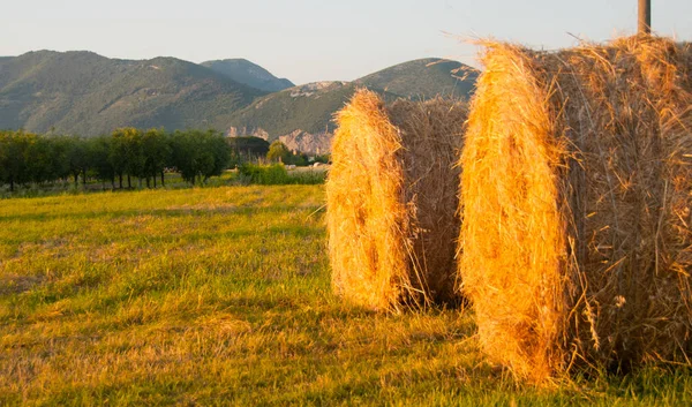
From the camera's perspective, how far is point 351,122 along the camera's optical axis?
8703 mm

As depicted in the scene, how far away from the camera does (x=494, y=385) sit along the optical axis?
5648mm

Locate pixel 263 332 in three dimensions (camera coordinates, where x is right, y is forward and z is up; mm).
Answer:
(-921, 7477, -1443)

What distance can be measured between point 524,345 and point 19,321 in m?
6.22

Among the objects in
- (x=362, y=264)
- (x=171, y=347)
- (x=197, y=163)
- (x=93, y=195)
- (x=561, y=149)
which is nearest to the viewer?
(x=561, y=149)

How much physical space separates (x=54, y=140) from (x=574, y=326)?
52032mm

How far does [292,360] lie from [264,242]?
7.56 meters

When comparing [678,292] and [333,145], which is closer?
[678,292]

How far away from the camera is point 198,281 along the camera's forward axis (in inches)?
400

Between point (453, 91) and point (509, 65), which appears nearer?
point (509, 65)

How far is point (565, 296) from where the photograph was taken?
5.18m

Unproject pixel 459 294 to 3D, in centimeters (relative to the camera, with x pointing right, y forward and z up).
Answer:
(143, 840, -114)

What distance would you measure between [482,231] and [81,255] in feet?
29.8

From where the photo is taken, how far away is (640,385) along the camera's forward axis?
5.41 metres

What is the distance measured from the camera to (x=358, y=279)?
28.2 ft

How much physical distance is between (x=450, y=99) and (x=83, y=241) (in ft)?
31.1

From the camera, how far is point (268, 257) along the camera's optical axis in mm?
12031

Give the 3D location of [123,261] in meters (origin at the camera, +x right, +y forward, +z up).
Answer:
(-4.00, 12.06, -1.04)

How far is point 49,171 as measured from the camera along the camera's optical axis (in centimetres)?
4759

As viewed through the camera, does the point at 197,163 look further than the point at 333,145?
Yes

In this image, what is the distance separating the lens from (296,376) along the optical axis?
19.5 ft

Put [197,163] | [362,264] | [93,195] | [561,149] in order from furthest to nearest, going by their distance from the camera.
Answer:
[197,163]
[93,195]
[362,264]
[561,149]

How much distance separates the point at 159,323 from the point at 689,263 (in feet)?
18.8
